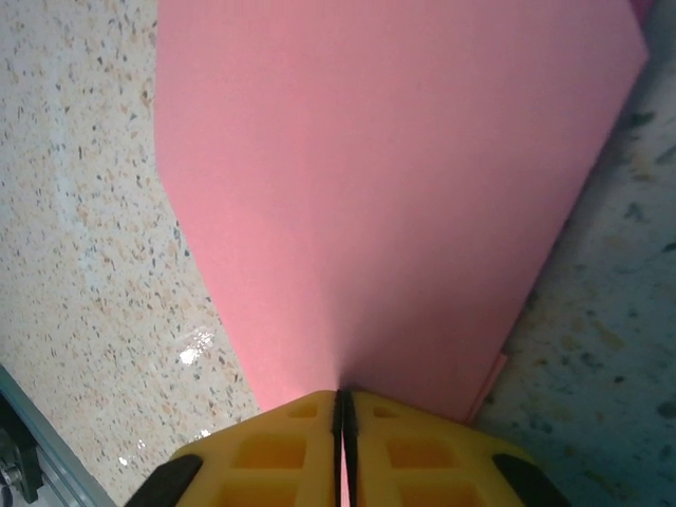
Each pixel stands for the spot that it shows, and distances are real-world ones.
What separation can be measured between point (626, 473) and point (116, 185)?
14.5 centimetres

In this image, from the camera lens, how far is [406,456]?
7.1 centimetres

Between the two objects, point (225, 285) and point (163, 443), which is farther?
point (163, 443)

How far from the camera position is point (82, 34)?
0.119 metres

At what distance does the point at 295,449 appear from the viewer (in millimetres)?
71

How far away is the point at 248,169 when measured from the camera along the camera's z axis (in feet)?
0.305

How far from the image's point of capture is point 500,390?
72mm

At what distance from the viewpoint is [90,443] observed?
0.218m

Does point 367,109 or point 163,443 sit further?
point 163,443

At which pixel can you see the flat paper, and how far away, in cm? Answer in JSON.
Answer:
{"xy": [391, 190], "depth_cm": 7.3}

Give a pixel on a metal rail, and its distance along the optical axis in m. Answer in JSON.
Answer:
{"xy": [66, 472], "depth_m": 0.265}

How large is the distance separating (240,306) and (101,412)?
0.452 feet

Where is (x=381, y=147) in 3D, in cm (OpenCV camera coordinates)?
(0.7, -1.9, 7.2)

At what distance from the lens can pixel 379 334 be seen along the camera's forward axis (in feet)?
0.270

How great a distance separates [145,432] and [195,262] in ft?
0.323

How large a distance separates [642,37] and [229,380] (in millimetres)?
117

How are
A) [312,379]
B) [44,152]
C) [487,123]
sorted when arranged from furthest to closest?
1. [44,152]
2. [312,379]
3. [487,123]

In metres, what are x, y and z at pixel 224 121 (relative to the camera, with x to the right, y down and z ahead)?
(-0.026, -0.031, 0.094)

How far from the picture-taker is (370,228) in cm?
7.7
